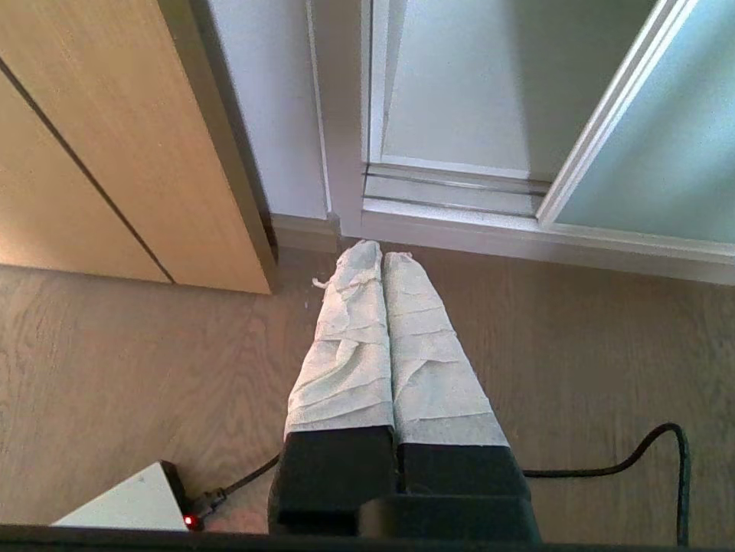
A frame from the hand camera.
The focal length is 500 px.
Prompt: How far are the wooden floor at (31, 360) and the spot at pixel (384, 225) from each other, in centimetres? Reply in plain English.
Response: Approximately 55.9cm.

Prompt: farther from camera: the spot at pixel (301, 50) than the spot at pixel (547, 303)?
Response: no

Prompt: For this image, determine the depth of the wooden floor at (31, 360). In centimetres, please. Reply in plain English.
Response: Close to 69.0cm.

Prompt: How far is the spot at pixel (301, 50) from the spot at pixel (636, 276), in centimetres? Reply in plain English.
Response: 61.4cm or so.

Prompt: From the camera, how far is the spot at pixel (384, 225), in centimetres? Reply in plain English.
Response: Maybe 77.6cm.

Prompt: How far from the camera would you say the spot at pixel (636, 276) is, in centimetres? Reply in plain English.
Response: Around 79.9cm.

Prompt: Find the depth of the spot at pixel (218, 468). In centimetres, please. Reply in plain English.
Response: 64.4cm or so.

